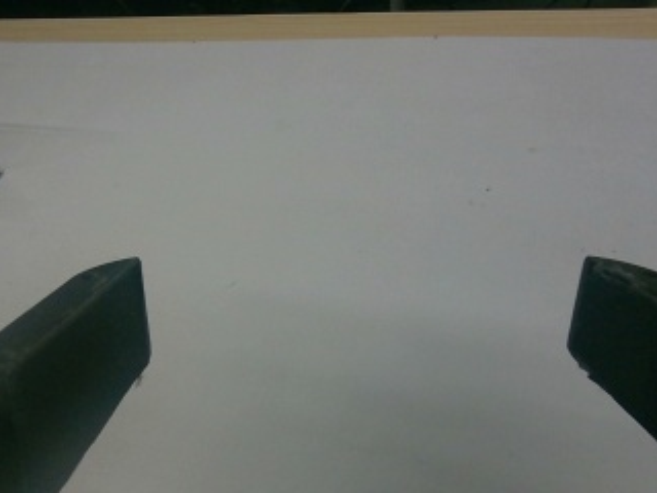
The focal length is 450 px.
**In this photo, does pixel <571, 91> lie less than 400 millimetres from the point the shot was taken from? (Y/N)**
Y

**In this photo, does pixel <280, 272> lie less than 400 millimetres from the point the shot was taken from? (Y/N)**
Y

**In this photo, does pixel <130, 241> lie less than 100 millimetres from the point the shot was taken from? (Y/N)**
N

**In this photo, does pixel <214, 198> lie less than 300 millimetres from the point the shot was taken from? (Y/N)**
Y

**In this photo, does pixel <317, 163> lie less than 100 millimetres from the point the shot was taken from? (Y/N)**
N

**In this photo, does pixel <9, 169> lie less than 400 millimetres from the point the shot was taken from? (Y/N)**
Y

